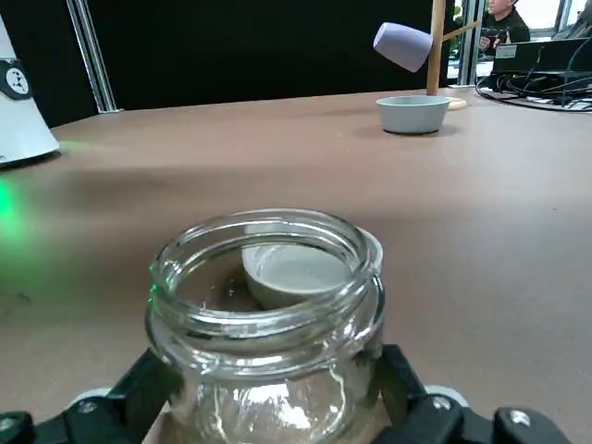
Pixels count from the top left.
Question: What depth would a depth sensor at the camera report for the surface at (223, 430)?
Answer: 118 millimetres

Question: Depth of the surface at (208, 124) minus depth of the surface at (349, 203)?
Answer: 471 millimetres

Question: Depth-wise, which is further back, the surface at (220, 141) or the surface at (509, 260)?
Answer: The surface at (220, 141)

